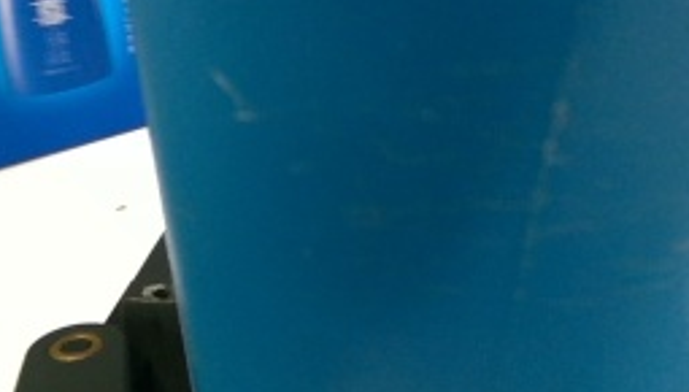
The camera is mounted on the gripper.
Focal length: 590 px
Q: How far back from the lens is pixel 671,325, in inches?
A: 2.1 in, roughly.
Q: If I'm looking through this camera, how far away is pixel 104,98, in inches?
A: 15.8 in.
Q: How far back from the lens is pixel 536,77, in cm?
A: Pixel 536,77 sits about 3.9 cm away.
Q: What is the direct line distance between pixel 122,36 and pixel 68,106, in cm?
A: About 6.0 cm apart.
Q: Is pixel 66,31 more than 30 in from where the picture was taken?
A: no
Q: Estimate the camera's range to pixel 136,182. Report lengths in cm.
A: I'd estimate 37.8 cm.
